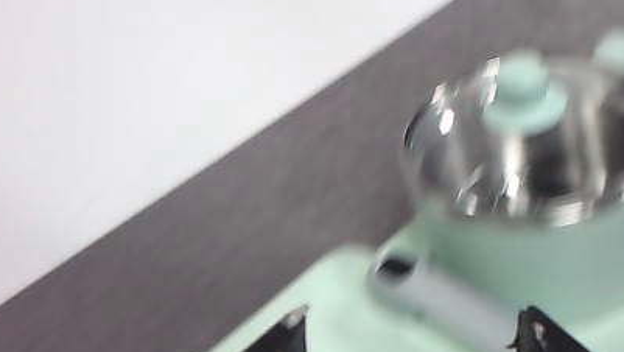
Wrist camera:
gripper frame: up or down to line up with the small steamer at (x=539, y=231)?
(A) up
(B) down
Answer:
B
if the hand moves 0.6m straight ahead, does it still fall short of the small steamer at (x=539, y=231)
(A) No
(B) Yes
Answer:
A
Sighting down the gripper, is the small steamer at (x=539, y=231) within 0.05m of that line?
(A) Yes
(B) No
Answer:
B
